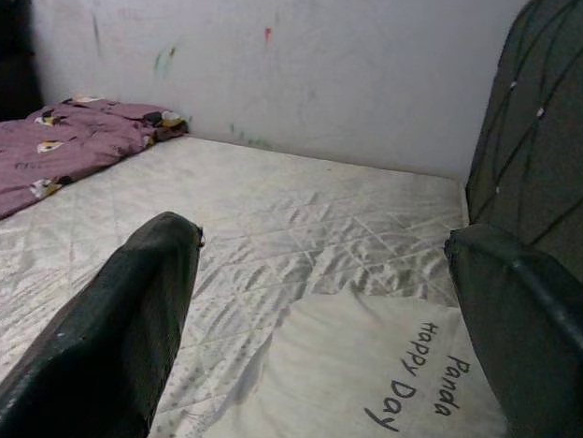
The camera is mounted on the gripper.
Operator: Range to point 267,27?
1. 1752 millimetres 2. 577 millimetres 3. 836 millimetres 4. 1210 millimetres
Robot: 4. 1210 millimetres
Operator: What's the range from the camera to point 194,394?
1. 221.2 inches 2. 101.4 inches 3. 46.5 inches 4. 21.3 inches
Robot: 4. 21.3 inches
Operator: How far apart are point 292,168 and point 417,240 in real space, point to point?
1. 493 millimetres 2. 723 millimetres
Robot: 1. 493 millimetres
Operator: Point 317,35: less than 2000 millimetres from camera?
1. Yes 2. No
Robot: 1. Yes
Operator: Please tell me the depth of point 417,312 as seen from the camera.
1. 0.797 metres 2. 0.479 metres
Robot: 2. 0.479 metres
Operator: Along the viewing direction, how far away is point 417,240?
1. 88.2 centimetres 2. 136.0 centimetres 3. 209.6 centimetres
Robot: 1. 88.2 centimetres
